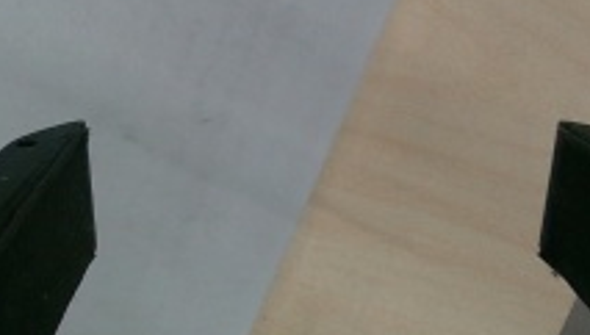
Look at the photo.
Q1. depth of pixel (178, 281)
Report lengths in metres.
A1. Approximately 0.223 metres

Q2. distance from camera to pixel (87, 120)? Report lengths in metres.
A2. Approximately 0.211 metres

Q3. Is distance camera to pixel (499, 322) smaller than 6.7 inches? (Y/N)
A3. N

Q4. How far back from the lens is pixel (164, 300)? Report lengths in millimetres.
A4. Approximately 224 millimetres

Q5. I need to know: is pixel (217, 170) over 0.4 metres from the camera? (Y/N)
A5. N

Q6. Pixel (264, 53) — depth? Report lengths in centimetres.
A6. Approximately 21.2 centimetres

